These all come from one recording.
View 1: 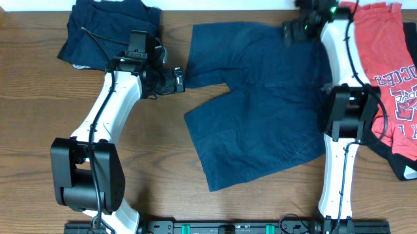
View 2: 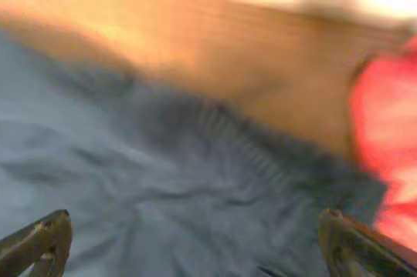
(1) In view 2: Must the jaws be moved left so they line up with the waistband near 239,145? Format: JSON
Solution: {"value": false}
